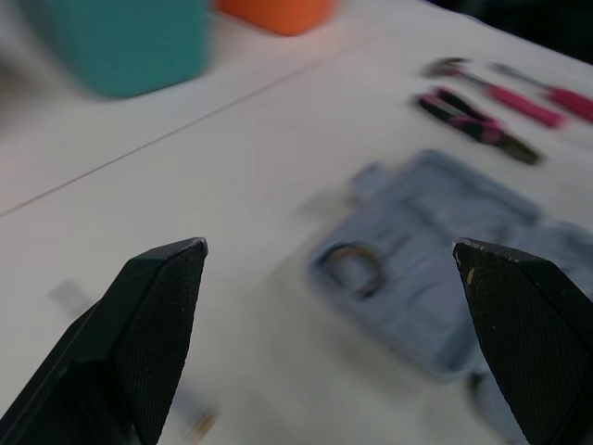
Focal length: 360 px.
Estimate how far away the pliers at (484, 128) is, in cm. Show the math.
Physical size ≈ 14.7 cm
Endpoints: (426, 93), (539, 161)
Size in pixels = √((539 - 426)² + (161 - 93)²) = 132 px
Depth = focal length · physical size / size in pixels = 360 · 14.7 / 132 = 40.1 cm
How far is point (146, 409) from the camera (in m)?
0.065
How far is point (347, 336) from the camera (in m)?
0.224
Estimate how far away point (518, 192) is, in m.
0.345
